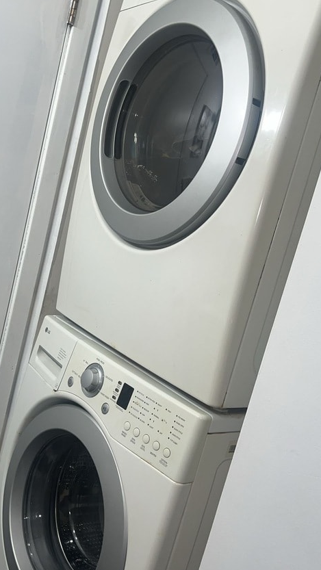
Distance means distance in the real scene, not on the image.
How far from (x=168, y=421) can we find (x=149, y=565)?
0.25 metres

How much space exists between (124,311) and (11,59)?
665mm

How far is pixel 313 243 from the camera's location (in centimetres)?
73

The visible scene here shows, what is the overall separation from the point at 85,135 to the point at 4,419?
0.78 m

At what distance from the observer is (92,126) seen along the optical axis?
1.41 meters

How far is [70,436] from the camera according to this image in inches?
51.6

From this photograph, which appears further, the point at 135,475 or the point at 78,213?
the point at 78,213

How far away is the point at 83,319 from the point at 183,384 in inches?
13.9

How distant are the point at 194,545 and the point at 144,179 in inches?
29.2

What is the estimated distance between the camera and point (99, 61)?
1.49 m

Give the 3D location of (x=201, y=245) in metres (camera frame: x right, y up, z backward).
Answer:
(0.07, 0.07, -1.08)

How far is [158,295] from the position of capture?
3.79 feet

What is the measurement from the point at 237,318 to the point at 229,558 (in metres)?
0.40

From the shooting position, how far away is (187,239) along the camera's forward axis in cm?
111

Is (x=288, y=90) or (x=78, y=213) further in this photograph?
(x=78, y=213)

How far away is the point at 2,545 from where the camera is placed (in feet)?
4.55

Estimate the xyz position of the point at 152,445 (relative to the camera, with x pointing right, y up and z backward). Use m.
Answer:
(-0.01, -0.29, -1.09)

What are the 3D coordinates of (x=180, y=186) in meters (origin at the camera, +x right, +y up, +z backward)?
(0.04, 0.20, -1.20)

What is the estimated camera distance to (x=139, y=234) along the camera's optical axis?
1189 mm

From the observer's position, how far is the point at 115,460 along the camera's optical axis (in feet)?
3.74

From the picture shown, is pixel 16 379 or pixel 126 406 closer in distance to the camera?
pixel 126 406
